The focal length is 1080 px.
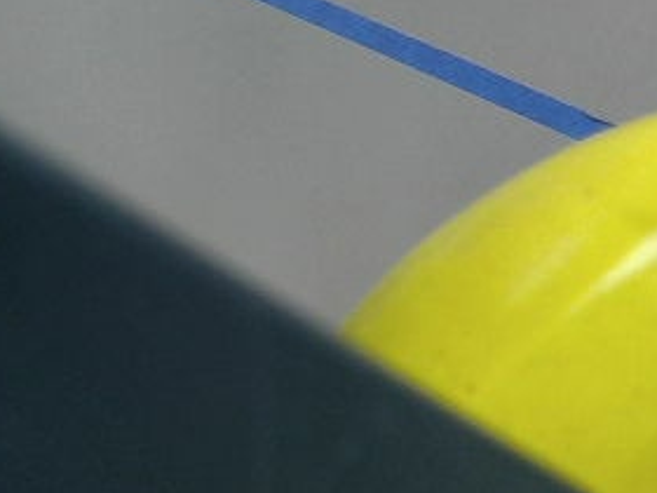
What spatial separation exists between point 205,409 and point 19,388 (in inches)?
0.49

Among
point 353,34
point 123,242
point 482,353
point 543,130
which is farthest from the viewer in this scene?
point 353,34

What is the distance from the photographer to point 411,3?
0.414 metres

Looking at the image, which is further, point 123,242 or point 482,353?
point 482,353

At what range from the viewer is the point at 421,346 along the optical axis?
11.0 cm

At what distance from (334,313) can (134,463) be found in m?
0.329

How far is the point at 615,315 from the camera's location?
0.110 m

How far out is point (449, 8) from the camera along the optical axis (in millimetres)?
410

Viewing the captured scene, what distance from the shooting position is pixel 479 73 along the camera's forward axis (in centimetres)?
40.1

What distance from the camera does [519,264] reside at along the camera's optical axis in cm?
11.3

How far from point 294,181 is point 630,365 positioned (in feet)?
0.996

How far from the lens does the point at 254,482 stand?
69 mm

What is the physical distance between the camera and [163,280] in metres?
0.064

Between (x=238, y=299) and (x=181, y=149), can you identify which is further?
(x=181, y=149)

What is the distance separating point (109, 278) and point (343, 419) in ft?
0.066

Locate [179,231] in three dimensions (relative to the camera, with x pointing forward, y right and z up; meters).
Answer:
(0.416, -0.058, 0.006)

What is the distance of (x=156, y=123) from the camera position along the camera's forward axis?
0.428m

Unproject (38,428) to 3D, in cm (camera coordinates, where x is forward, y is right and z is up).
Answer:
(6.2, -1.7, -1.1)

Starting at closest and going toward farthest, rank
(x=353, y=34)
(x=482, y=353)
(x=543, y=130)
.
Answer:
(x=482, y=353) < (x=543, y=130) < (x=353, y=34)

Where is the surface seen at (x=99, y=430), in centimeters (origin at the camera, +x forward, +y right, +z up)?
(6.4, -1.4, -1.1)

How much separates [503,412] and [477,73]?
0.305 metres

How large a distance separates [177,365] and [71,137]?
0.386 metres
